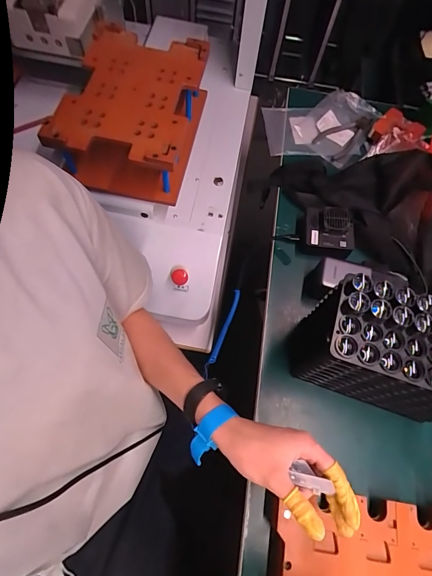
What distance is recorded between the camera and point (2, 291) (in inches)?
9.17

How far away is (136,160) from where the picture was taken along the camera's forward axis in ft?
1.548

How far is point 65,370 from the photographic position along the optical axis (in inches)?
11.12

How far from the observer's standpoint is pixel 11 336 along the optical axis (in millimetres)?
237

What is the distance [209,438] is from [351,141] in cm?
59.1

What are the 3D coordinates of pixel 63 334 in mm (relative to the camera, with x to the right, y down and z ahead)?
(-122, 37, 277)

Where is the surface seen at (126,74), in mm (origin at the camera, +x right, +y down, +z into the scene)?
(-136, -322, 520)

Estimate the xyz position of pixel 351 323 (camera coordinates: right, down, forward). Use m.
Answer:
(0.147, 0.038, 0.373)

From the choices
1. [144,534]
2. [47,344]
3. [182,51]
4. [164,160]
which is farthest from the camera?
[144,534]

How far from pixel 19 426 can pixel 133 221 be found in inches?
15.64

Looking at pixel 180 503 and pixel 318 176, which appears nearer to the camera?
pixel 318 176

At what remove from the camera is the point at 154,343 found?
0.435m

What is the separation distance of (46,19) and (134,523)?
2.842ft

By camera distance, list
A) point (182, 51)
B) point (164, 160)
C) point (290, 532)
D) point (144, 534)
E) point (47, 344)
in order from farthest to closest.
point (144, 534)
point (182, 51)
point (164, 160)
point (290, 532)
point (47, 344)

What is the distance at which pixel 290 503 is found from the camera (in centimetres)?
32.3

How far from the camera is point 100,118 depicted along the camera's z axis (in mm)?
484

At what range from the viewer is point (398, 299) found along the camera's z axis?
370mm

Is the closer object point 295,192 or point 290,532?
point 290,532

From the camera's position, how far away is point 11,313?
23.7 cm

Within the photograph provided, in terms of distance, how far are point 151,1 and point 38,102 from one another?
0.879 meters

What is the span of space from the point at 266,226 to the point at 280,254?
0.202 m

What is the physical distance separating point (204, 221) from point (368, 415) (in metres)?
0.393

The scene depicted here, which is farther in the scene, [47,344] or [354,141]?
[354,141]
